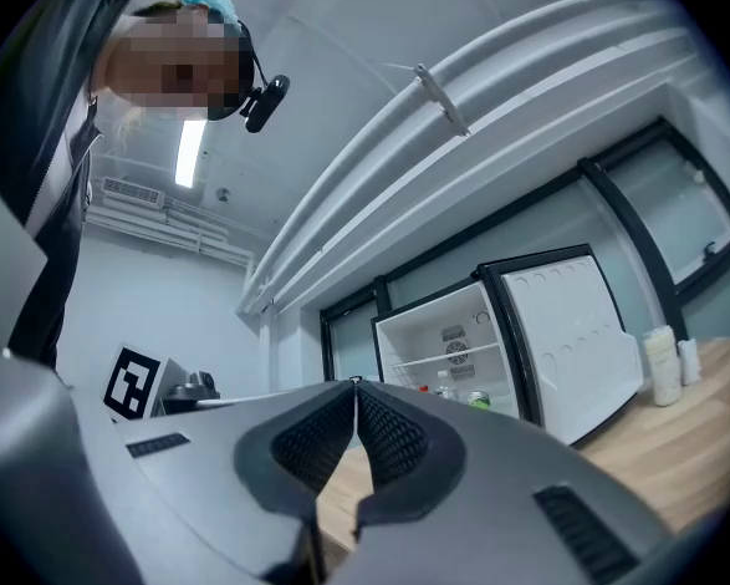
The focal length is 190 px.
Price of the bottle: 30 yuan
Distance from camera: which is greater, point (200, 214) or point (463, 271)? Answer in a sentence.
Of point (200, 214) and point (463, 271), the more distant from the viewpoint is point (200, 214).
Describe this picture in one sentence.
A grey gripper with dark textured fingertips points toward a small open fridge on a wooden surface, while a person with a blurred face and a dark jacket leans in at the upper left.
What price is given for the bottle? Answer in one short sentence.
The bottle's price is 30 yuan.
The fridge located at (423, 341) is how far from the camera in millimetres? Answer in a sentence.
The distance from the camera to the fridge located at (423, 341) is 734 mm.
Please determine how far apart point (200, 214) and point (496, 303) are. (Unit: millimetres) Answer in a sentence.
The segment joining point (200, 214) and point (496, 303) has a length of 3218 mm.
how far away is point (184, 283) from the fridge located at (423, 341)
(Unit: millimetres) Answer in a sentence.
The vector from the fridge located at (423, 341) to point (184, 283) has a length of 2786 mm.
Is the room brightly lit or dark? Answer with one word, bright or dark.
Bright
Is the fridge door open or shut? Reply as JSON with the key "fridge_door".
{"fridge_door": "open"}
